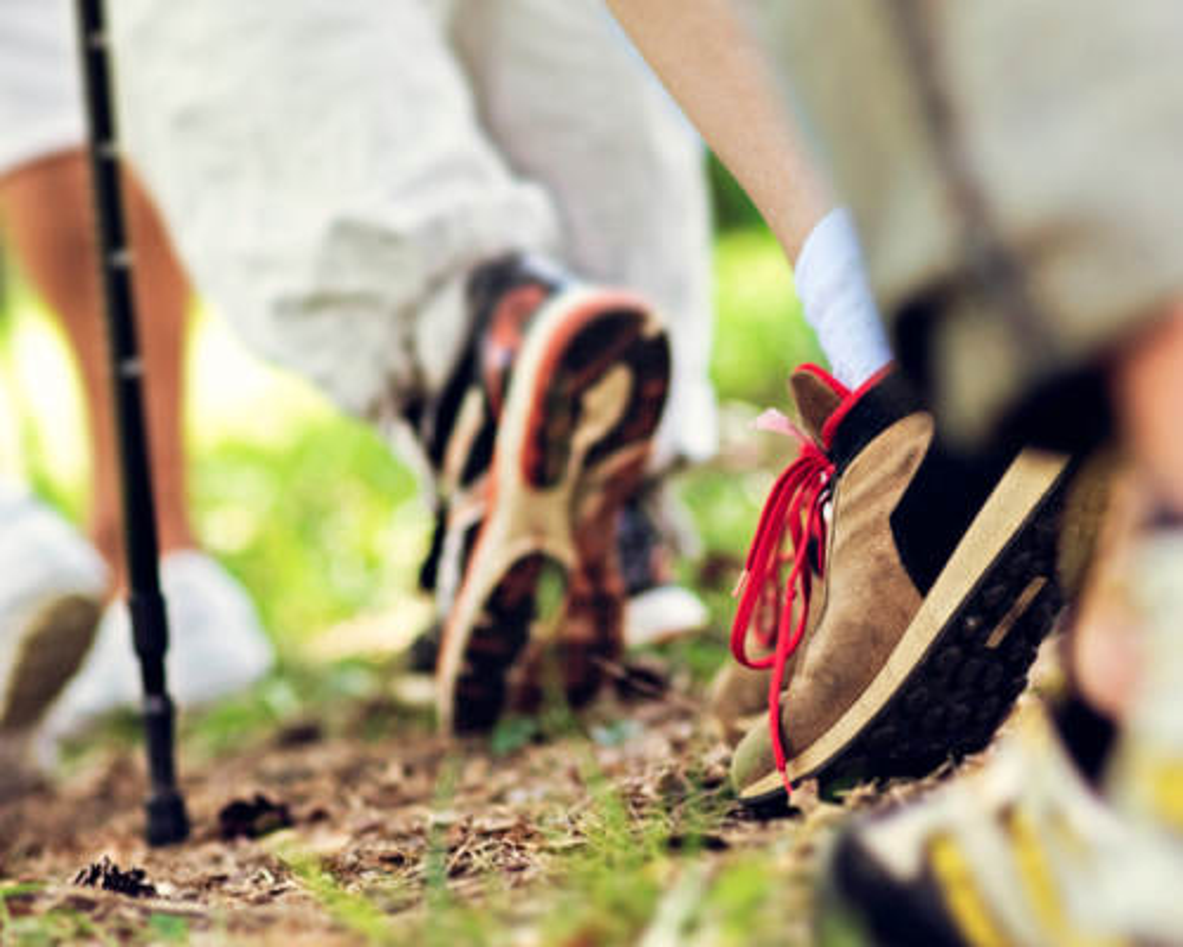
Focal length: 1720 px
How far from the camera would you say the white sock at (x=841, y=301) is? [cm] 71.8
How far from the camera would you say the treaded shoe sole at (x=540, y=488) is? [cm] 97.7
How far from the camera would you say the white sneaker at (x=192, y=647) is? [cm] 135.3
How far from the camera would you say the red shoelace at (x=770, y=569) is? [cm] 82.8
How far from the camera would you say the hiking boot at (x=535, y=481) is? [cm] 97.5
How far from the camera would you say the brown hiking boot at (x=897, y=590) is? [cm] 71.5
